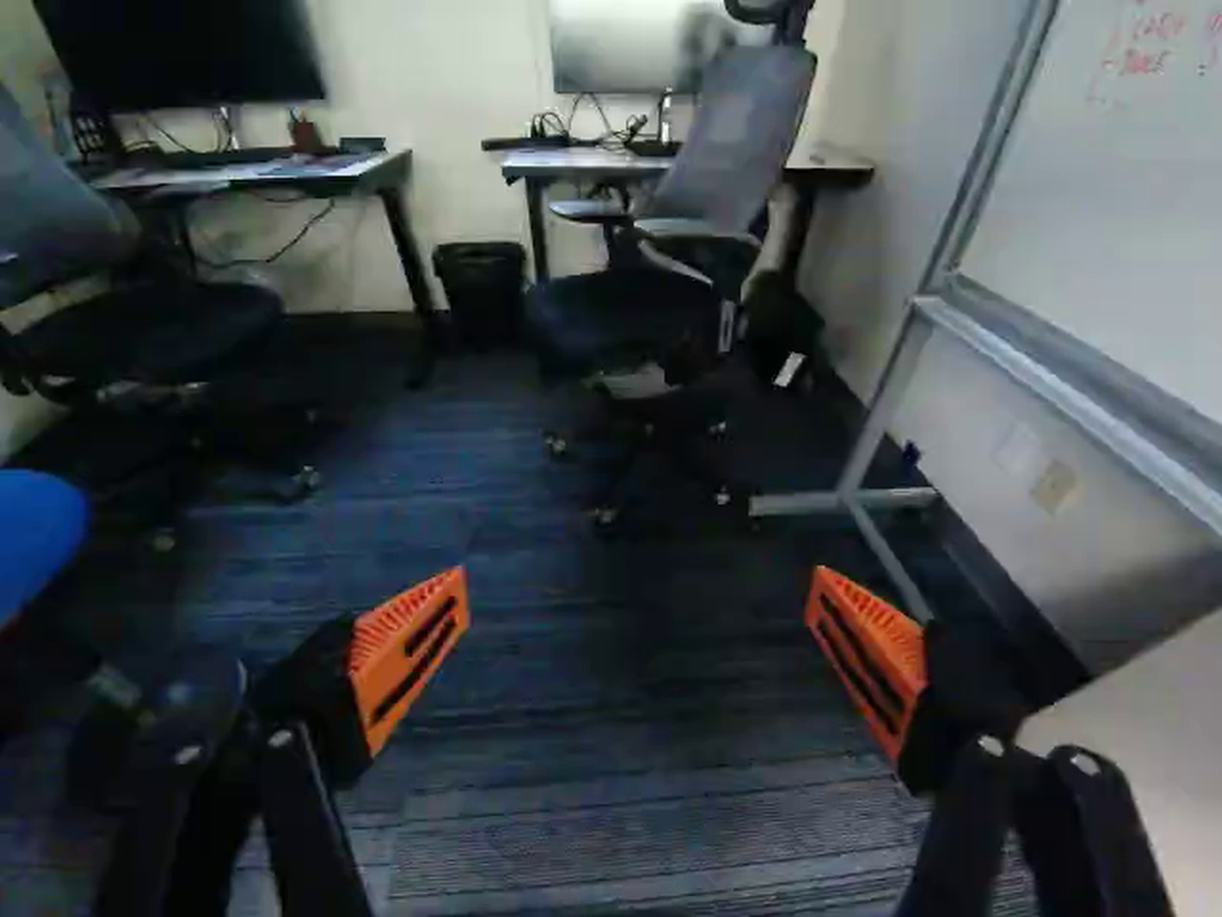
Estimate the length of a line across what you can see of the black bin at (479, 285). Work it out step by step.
True size ≈ 43.8 cm
Edge pixels: (479, 243), (479, 348)
Size in pixels = 348 − 243 = 105 px
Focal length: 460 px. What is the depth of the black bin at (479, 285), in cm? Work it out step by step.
Depth = focal length × true size / size in pixels = 460 × 43.8 / 105 = 191.9 cm
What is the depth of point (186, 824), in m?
0.09
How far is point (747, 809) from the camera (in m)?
0.81
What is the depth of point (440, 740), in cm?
88.5
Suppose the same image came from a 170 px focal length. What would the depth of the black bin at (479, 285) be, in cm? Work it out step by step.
Depth = focal length × true size / size in pixels = 170 × 43.8 / 105 = 70.9 cm
